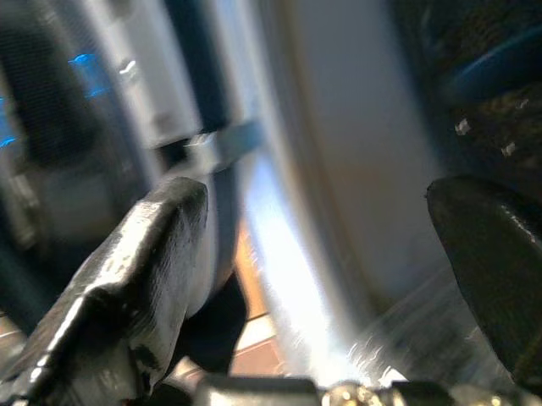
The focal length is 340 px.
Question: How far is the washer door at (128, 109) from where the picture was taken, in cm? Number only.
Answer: 17

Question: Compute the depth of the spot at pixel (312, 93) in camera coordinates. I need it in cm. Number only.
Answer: 16

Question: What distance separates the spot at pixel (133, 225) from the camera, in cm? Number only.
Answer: 6

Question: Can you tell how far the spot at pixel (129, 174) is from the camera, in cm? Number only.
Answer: 19

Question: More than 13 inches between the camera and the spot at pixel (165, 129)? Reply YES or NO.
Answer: NO

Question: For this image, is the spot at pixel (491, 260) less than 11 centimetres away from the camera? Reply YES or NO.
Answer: YES

